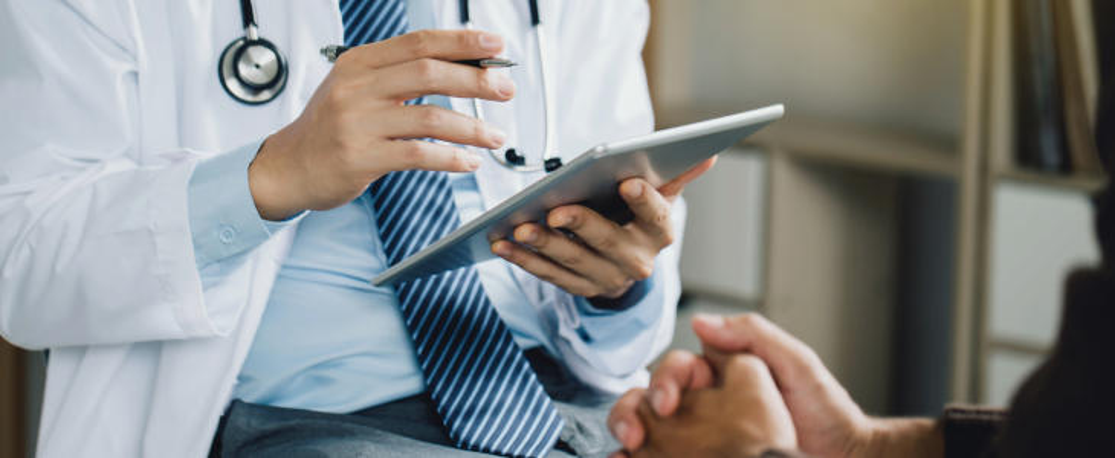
Compare the depth of the black pen and the stethoscope chest piece at (x=252, y=70); which is closer to the camera? -> black pen
How wide does the shirt cuff at (x=226, y=208) measure in mm? -> 66
With the gripper opened to 20 mm, will the stethoscope chest piece at (x=252, y=70) fit between the fingers? Yes or no? -> No.
Which would need a longer box to fit in, the digital tablet or the black pen? -> digital tablet
Let me know the depth of the digital tablet. Use mm. -> 640
